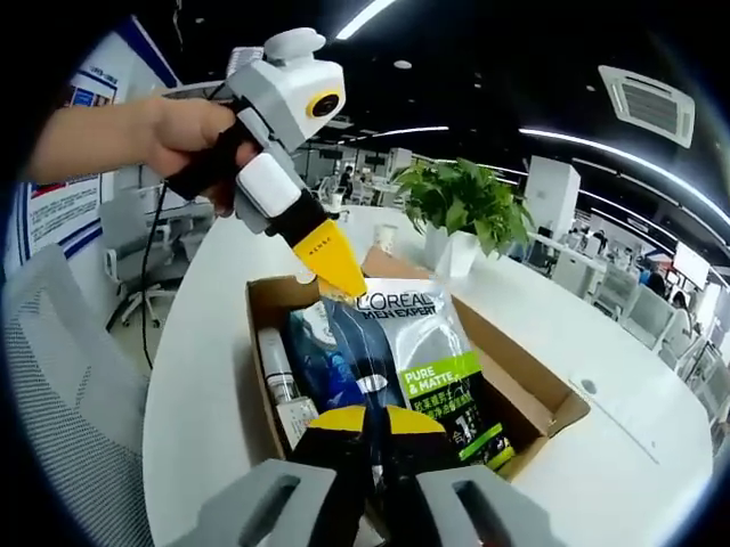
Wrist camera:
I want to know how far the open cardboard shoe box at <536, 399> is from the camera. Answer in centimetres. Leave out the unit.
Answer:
23.6
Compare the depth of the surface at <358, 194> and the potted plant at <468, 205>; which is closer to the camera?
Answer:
potted plant at <468, 205>
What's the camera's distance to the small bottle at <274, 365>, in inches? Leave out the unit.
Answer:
8.8
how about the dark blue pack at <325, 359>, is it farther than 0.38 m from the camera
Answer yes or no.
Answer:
no
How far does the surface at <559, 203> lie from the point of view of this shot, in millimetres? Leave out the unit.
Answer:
3705
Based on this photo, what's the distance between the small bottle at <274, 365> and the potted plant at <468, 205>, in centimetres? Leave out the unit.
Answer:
50.6
